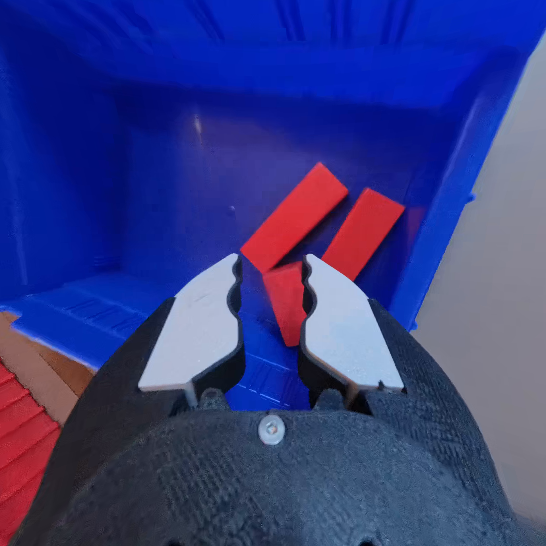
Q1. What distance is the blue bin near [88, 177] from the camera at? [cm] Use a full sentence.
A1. The z-distance from the camera to the blue bin near [88, 177] is 20.4 centimeters.

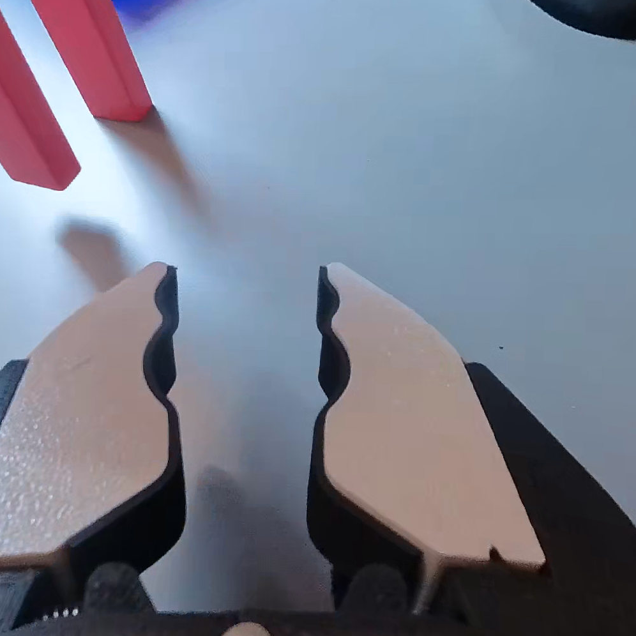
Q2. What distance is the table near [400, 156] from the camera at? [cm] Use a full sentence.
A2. The z-distance from the camera to the table near [400, 156] is 21.3 centimeters.

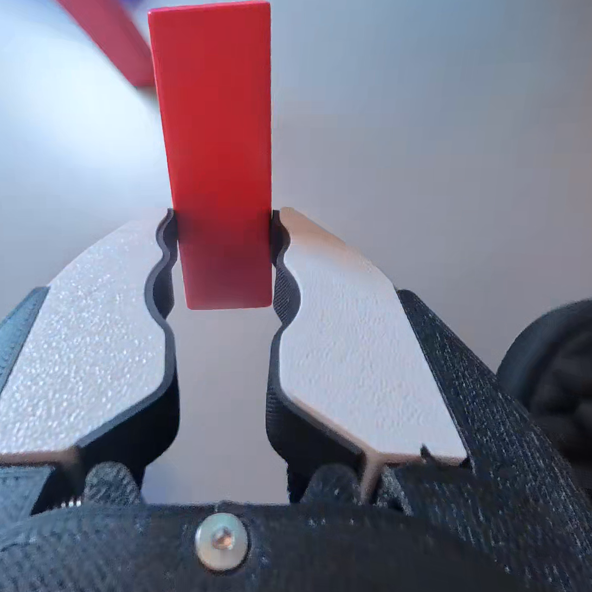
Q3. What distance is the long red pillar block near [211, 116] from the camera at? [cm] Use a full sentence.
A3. The z-distance from the camera to the long red pillar block near [211, 116] is 10.8 centimeters.

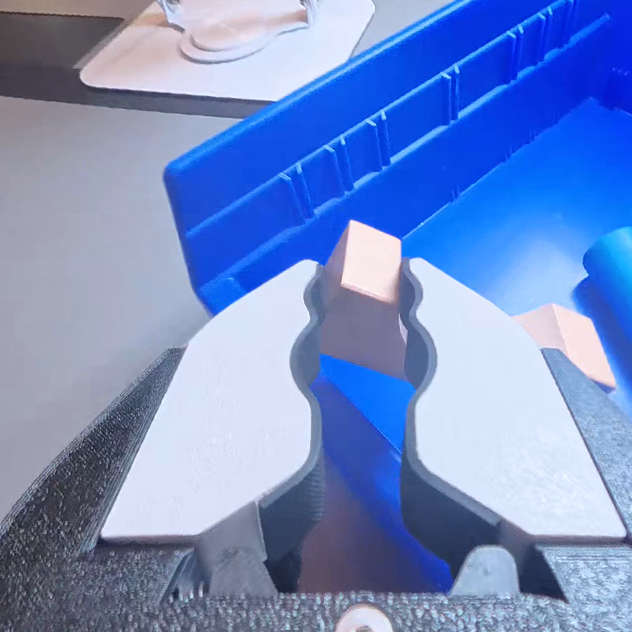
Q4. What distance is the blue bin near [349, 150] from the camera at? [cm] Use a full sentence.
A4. The z-distance from the camera to the blue bin near [349, 150] is 20.8 centimeters.

